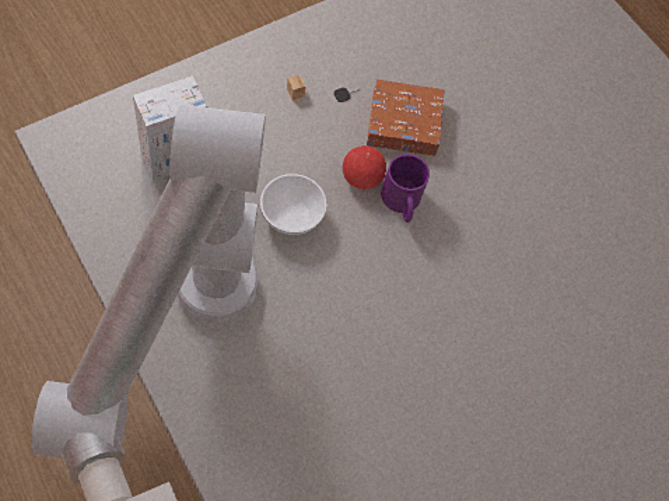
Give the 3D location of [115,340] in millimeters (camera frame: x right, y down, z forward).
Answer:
(-282, 117, 1209)

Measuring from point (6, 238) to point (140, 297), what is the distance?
1289 millimetres

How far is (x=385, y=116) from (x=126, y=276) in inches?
24.83

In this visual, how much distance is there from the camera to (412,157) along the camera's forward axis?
1.577 metres

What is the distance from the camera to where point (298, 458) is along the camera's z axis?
1.419 metres

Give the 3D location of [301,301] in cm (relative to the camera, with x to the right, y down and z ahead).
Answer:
(-5.3, 8.2, 152.7)

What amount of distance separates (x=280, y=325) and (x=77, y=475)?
1.345 ft

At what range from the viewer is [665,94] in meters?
1.781

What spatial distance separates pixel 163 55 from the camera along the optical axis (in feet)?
8.633

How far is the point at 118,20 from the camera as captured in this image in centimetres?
266.9

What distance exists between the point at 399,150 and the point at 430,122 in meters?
0.072

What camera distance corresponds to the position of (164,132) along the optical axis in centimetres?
147.6

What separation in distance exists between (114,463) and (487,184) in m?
0.802

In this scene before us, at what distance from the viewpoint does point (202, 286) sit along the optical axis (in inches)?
56.95

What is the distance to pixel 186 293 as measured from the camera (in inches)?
58.00

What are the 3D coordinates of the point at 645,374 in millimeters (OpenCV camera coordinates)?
(483, 192, 1538)

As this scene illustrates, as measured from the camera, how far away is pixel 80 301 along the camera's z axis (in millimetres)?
2290
